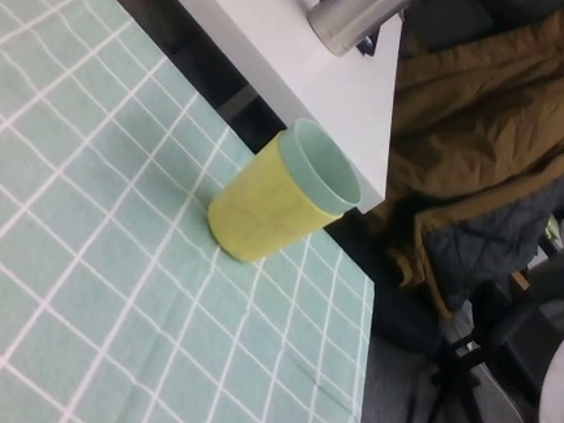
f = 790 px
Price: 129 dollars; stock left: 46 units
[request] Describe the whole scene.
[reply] A yellow cup with a pale green rim stands on a light green surface with a white grid pattern. A white surface with a silvery metallic object on it is at the top, and brown and dark fabric, perhaps a jacket, is on the right. The view is tilted, and the lower right is dark and cluttered.
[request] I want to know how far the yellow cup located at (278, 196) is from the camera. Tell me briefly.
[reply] Estimated at 551 mm.
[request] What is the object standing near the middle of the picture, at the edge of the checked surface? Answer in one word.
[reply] Cup
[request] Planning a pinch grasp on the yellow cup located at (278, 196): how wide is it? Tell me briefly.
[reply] Roughly 69 mm.
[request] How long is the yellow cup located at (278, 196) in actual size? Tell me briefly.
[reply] Somewhere around 117 mm.
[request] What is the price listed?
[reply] 129 dollars
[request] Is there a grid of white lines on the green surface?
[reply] Yes, white lines cross the green surface in a grid.
